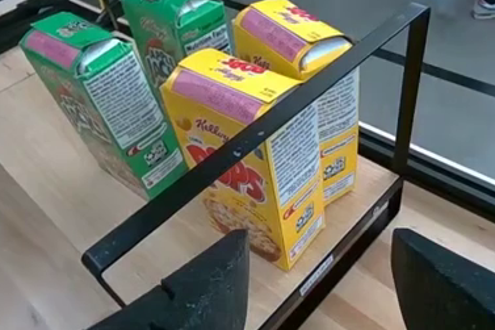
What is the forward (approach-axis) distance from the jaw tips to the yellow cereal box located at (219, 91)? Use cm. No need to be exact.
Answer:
11
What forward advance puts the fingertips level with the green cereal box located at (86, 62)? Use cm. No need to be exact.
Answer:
15
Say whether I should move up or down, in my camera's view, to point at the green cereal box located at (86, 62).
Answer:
up
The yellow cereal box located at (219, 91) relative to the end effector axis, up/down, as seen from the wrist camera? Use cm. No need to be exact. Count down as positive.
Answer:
-2
